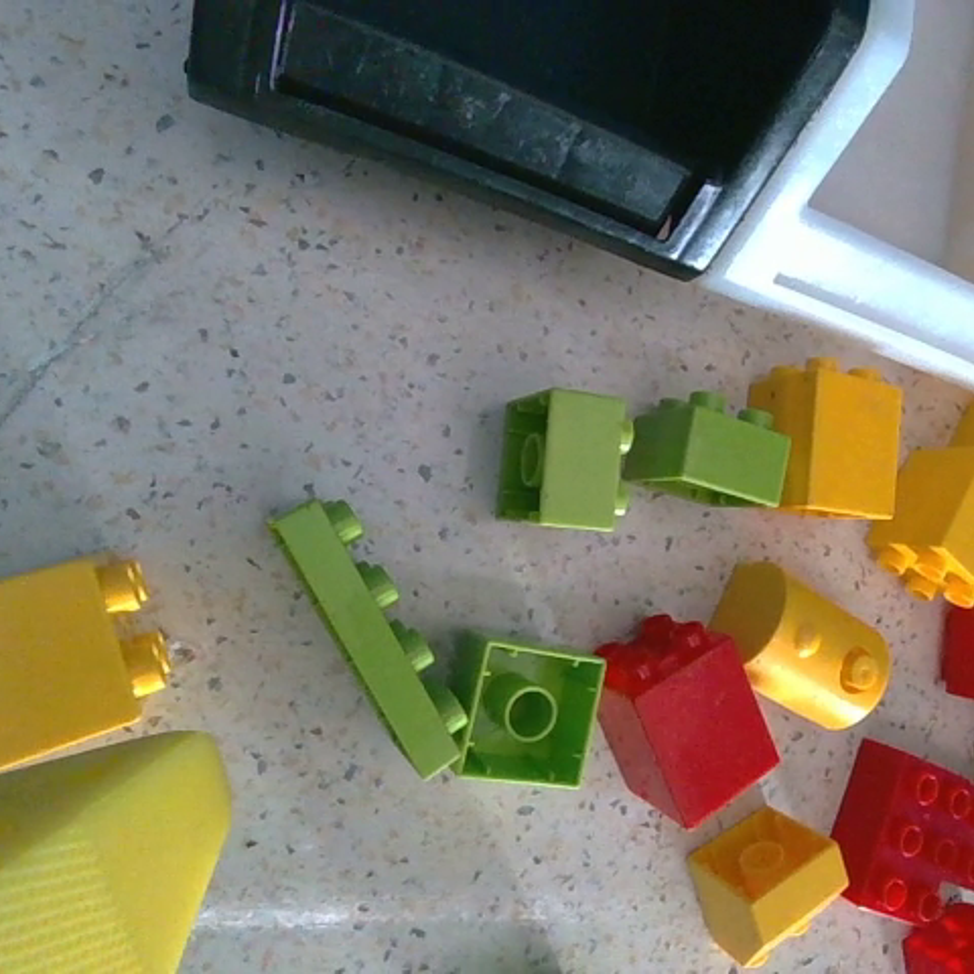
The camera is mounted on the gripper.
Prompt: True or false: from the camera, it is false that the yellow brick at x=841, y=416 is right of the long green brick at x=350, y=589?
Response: false

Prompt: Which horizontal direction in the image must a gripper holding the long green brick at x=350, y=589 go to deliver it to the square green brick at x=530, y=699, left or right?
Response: right

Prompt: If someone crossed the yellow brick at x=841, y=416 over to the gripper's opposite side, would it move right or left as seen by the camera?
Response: left

